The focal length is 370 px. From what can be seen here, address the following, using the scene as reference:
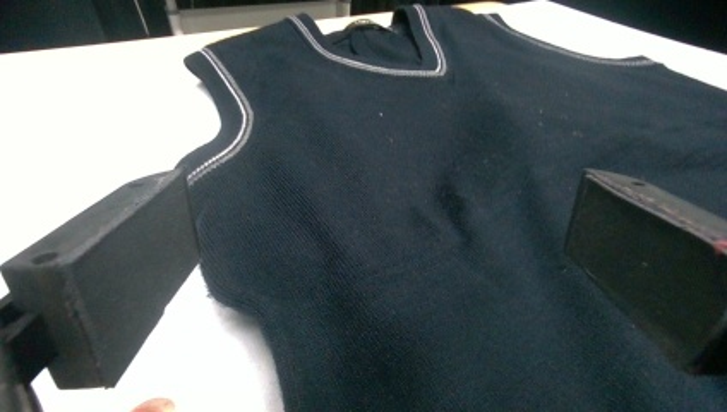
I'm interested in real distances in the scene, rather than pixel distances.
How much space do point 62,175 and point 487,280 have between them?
23.0cm

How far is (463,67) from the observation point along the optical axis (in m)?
0.35

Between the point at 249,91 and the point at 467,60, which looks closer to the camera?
the point at 249,91

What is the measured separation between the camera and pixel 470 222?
0.625 ft

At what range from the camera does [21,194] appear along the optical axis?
0.627 ft

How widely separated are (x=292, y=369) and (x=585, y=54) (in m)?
0.46

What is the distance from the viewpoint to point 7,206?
18.4 centimetres

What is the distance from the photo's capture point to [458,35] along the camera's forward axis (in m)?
0.41

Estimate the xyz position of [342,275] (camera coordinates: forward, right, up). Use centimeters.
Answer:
(15.8, -0.9, -2.9)

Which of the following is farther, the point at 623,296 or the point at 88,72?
the point at 88,72

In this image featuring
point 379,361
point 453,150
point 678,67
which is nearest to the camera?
point 379,361

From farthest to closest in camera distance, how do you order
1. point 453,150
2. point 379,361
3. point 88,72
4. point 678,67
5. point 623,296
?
point 678,67
point 88,72
point 453,150
point 379,361
point 623,296

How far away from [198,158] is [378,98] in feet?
0.48

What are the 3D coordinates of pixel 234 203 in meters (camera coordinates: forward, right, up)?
(0.182, -0.064, 0.002)

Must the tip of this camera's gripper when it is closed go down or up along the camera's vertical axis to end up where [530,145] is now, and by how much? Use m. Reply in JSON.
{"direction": "up", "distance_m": 0.037}

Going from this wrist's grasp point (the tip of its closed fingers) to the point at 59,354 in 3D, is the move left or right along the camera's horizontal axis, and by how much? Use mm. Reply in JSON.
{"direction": "left", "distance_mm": 51}

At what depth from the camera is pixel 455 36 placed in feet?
1.32

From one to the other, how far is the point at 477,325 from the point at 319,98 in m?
0.20

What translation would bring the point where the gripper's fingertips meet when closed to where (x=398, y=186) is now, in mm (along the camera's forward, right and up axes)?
(100, 15, 7)

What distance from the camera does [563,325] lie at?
14.9cm

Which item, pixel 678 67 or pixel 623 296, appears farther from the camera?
pixel 678 67

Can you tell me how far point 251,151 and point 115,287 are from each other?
0.523 feet

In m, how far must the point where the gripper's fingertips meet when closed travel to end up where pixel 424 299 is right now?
0.07

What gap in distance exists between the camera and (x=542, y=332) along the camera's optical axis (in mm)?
147

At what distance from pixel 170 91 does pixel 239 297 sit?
0.21 m

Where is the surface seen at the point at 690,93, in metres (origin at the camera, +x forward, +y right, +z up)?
(0.345, 0.305, 0.106)

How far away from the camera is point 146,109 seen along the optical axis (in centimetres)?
26.5
